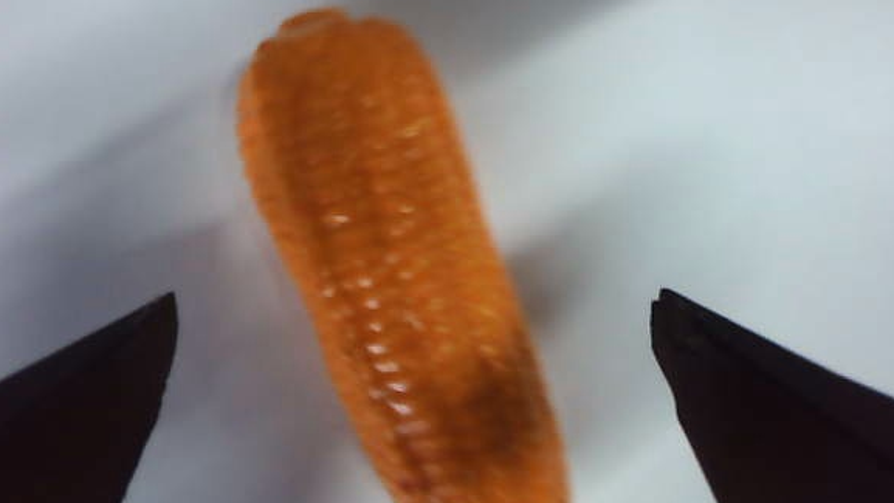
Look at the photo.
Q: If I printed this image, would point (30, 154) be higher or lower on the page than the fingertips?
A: higher
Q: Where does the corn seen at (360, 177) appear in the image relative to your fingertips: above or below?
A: above
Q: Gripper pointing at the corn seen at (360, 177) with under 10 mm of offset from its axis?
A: no
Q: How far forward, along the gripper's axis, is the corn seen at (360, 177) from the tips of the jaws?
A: approx. 0.012 m
